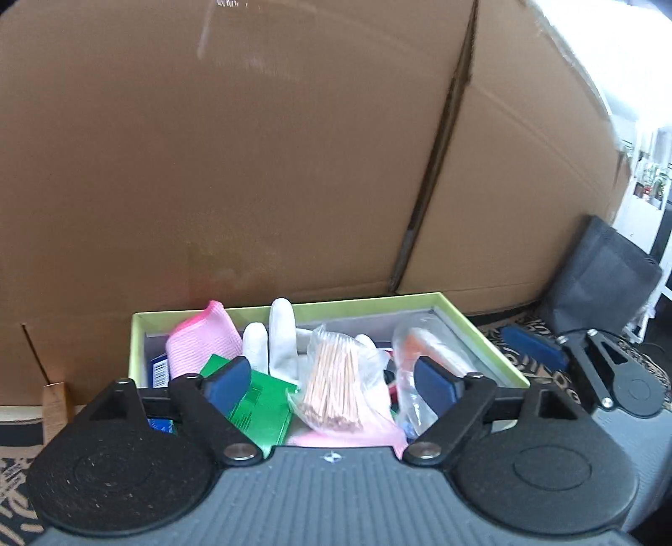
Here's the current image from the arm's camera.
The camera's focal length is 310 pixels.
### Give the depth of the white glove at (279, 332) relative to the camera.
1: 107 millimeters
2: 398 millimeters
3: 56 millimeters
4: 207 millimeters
4

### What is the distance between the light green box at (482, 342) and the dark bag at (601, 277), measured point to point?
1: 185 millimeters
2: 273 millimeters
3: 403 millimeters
3

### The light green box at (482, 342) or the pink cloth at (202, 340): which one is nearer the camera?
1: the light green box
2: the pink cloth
2

